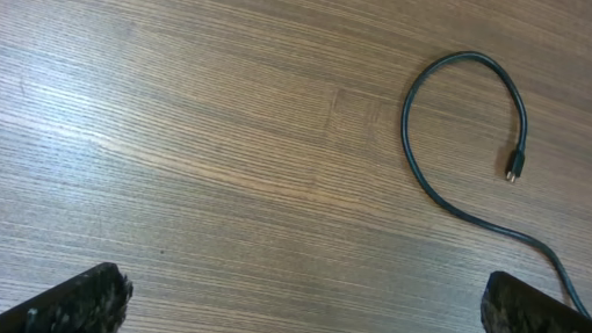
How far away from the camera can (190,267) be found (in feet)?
0.902

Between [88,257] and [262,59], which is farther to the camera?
[262,59]

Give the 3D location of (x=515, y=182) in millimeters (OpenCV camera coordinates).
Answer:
(194, 14, 324)

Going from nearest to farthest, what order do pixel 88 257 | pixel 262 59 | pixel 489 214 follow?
pixel 88 257, pixel 262 59, pixel 489 214

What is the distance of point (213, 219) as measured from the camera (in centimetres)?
28.0

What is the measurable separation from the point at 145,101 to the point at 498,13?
0.317 m

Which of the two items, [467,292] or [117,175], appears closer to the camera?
[117,175]

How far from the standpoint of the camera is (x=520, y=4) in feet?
1.116

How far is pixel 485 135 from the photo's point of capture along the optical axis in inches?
12.70

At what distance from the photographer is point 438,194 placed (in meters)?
0.310

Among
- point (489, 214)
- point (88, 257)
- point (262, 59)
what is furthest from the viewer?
point (489, 214)

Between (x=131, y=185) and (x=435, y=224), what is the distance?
23.8 cm

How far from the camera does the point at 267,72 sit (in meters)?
0.296

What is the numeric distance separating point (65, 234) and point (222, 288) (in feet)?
0.373

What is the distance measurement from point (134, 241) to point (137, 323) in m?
0.056

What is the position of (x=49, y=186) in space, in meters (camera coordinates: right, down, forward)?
(-0.170, 0.013, 0.264)

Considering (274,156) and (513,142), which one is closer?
(274,156)

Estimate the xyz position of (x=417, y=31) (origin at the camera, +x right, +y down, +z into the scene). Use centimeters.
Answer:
(10.6, -11.7, 32.0)

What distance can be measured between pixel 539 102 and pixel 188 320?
349 mm

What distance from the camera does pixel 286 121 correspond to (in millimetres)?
295

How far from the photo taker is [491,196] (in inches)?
12.54

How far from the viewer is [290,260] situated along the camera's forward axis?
0.287 meters

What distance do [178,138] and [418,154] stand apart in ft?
0.629
